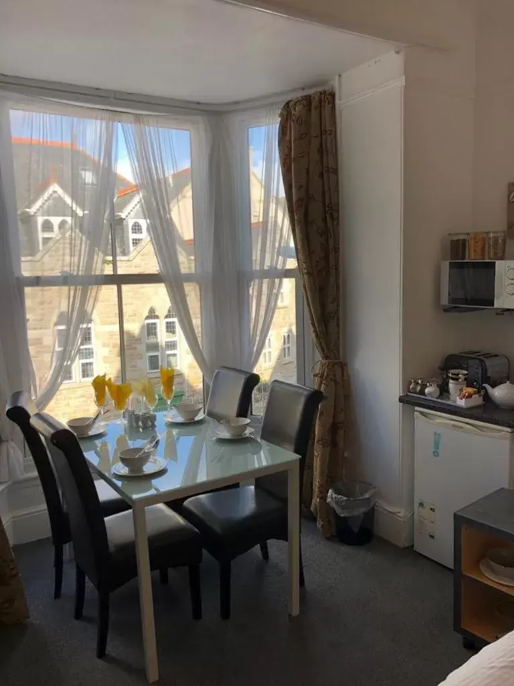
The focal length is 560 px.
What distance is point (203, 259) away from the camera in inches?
146

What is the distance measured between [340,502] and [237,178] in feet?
7.00

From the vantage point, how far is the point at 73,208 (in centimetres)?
324

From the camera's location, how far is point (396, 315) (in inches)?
116

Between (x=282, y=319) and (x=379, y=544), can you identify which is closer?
(x=379, y=544)

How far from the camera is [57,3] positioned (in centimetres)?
219

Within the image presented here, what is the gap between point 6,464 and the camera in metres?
3.07

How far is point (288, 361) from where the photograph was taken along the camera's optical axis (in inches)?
150

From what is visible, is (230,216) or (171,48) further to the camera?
(230,216)

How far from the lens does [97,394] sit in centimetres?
279

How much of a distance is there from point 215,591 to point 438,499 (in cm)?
119

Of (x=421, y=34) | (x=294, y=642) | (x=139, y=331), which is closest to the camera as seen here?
(x=294, y=642)

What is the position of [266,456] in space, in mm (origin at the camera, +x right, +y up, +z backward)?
(39, -488, -2420)

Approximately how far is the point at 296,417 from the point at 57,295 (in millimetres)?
1599

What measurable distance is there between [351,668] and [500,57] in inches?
116

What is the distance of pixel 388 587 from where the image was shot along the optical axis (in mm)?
2670

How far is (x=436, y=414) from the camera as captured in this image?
278 cm

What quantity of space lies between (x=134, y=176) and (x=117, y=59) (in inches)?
29.3

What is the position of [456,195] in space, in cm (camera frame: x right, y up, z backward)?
(108, 79, -303)

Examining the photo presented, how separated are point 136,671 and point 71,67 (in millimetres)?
2816

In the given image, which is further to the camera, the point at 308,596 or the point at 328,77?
the point at 328,77

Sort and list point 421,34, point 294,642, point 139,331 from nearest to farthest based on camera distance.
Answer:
1. point 294,642
2. point 421,34
3. point 139,331

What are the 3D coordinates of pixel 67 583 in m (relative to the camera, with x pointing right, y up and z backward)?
(-0.94, -1.19, -2.79)
